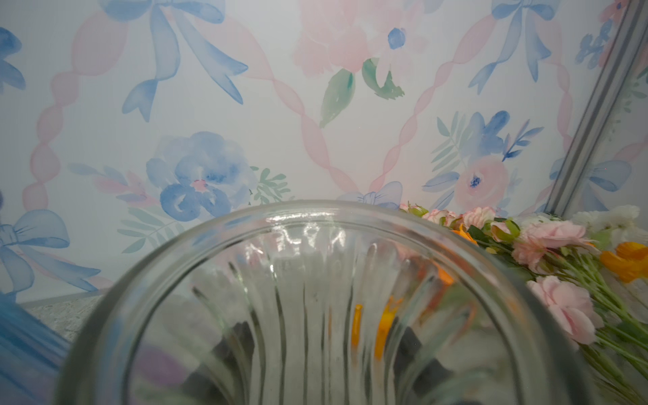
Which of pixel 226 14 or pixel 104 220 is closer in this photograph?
pixel 226 14

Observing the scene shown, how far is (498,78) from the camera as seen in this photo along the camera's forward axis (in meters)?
0.41

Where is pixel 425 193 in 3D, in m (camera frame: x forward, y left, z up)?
(0.474, -0.222, 0.025)

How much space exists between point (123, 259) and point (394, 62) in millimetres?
539

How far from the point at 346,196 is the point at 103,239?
0.41 m

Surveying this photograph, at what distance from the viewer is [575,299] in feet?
0.79

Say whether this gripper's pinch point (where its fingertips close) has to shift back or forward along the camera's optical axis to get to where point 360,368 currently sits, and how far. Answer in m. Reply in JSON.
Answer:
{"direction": "back", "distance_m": 0.023}

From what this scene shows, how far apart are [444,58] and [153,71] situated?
1.446 feet

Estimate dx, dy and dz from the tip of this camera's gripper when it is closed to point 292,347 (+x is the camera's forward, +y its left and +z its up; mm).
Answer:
(31, 15, -23)

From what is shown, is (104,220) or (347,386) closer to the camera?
(347,386)

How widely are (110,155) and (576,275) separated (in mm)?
613

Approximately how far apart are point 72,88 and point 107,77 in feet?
0.14

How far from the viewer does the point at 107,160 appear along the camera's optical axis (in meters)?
0.32

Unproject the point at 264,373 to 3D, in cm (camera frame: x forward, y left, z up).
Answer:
(11.2, 2.7, -7.7)

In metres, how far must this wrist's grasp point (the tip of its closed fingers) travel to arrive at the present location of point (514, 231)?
0.33

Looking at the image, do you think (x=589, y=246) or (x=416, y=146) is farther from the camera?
(x=416, y=146)

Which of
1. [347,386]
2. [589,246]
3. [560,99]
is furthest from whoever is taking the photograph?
[560,99]

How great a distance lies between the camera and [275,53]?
1.061 feet

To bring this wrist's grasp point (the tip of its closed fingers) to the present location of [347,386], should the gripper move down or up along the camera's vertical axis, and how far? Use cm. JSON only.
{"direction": "down", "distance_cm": 8.6}

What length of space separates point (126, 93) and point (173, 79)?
0.06 metres

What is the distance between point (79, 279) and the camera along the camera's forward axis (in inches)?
14.70

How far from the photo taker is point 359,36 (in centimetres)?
33.9

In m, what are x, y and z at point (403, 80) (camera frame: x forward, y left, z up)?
(0.378, -0.139, 0.196)

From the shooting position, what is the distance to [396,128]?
0.41 m

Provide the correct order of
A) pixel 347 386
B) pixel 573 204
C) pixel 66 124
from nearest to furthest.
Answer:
pixel 347 386 < pixel 66 124 < pixel 573 204

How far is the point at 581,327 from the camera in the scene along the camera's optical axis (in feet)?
0.78

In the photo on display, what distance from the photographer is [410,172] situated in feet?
1.47
